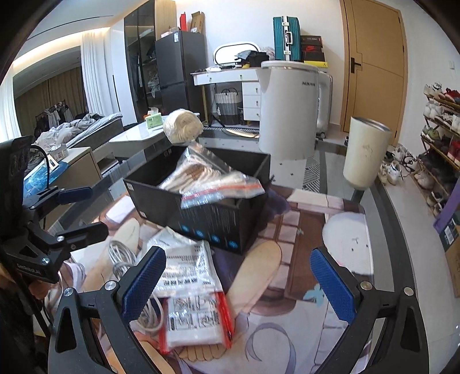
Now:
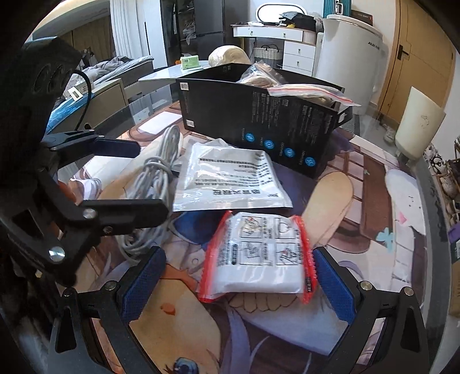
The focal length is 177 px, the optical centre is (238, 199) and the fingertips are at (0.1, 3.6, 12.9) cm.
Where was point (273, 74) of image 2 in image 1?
[205, 154]
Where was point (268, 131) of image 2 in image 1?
[195, 224]
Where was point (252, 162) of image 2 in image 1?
[192, 254]
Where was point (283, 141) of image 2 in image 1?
[208, 231]
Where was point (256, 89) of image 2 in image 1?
[176, 195]
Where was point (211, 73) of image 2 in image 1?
[153, 163]
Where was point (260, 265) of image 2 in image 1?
[189, 328]
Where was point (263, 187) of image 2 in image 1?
[200, 275]
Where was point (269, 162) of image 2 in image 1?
[206, 250]
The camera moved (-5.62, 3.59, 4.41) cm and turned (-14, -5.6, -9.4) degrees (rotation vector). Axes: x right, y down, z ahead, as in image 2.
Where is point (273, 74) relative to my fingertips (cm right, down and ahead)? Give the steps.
In image 1: (205, 154)
Lens distortion: too large to triangulate
Depth ≈ 19.1 cm
Right of the camera ≈ 4.7 cm
Down from the camera ≈ -16.7 cm
From the fingertips = (right, down, depth) - fingertips = (4.7, -16.7, 19.1) - (0.1, 3.6, 12.9) = (4.6, -20.3, 6.2) cm
If I closed now, would that point be between the fingertips? no
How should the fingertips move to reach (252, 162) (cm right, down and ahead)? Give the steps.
In image 1: (192, 254)
Lens distortion: too large to triangulate
Depth ≈ 14.9 cm
Right of the camera = (x - centre x) * depth / focal length = (252 - 238) * 14.9 / 177 = 1.2 cm
Down from the camera = (y - centre y) * depth / focal length = (162 - 199) * 14.9 / 177 = -3.1 cm
From the fingertips = (right, down, depth) - fingertips = (1.2, -3.1, 14.9) - (0.1, 3.6, 12.9) = (1.1, -6.7, 2.0) cm
If I closed now, would that point be between the fingertips? no
